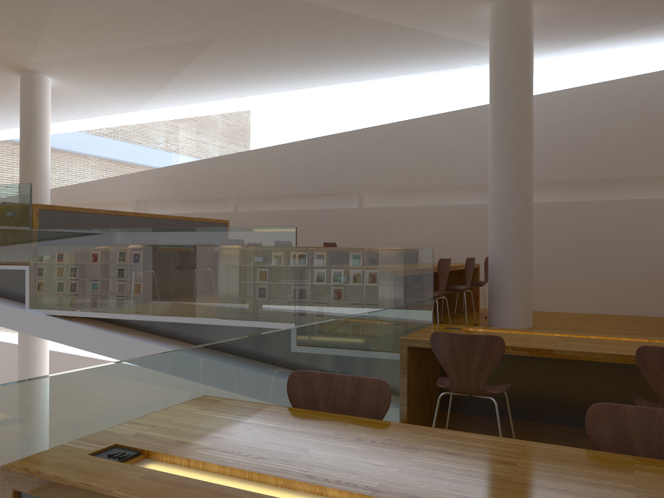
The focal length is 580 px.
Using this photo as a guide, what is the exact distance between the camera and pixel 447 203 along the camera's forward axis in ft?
26.4

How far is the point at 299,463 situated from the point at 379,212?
6.97 meters

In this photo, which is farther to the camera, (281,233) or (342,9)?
(342,9)

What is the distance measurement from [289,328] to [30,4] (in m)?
6.01

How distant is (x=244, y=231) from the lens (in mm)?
4702

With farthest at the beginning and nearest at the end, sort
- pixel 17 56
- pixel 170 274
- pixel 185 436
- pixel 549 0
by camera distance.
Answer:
pixel 17 56
pixel 549 0
pixel 170 274
pixel 185 436

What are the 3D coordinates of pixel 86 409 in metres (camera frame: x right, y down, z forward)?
(-0.71, 0.47, 1.67)

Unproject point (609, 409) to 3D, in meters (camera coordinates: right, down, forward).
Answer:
(0.77, 0.45, 1.60)

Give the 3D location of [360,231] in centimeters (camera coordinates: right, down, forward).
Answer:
(41, -25, 837)

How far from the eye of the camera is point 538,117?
24.0 ft

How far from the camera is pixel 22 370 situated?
28.6 ft

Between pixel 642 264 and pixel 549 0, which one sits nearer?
pixel 549 0

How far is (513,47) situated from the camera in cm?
561

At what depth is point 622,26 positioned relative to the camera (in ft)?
20.7

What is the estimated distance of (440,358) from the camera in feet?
10.0

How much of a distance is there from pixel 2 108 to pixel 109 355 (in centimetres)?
764

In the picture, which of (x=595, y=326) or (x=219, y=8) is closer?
(x=595, y=326)

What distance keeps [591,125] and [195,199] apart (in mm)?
6305

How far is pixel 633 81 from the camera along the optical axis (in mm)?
6836

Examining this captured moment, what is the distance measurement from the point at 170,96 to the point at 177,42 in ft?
7.25

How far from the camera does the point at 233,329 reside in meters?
5.01

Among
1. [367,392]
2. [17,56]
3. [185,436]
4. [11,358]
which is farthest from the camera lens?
[11,358]

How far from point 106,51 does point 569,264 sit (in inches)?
264
